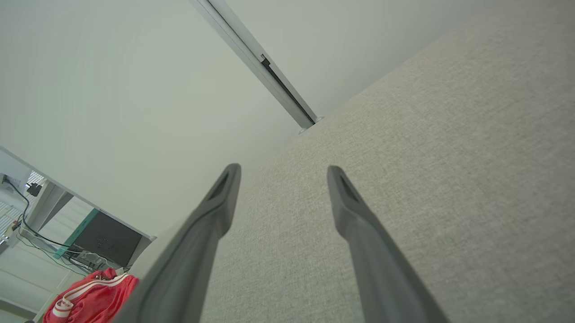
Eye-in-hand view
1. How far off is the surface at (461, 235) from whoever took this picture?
Maybe 6 inches.
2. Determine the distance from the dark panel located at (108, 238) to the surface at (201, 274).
Estimated: 92 inches.
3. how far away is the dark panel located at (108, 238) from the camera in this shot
I'd say 70 inches.
